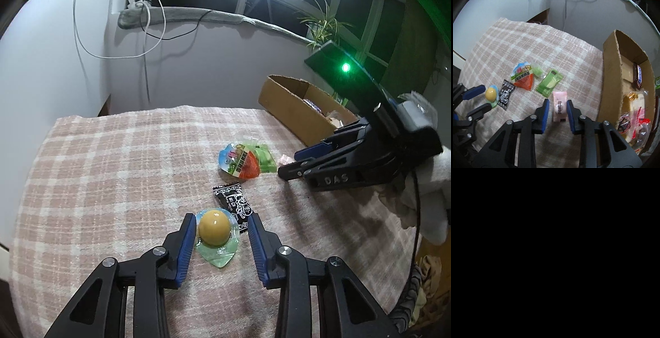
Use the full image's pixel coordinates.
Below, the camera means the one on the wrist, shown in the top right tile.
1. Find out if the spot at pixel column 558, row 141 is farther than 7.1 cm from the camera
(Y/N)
Y
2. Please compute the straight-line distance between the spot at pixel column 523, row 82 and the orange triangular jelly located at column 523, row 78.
approximately 0.6 cm
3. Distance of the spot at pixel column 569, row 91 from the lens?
approximately 12.7 cm
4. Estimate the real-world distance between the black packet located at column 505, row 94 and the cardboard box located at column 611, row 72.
approximately 17.4 cm
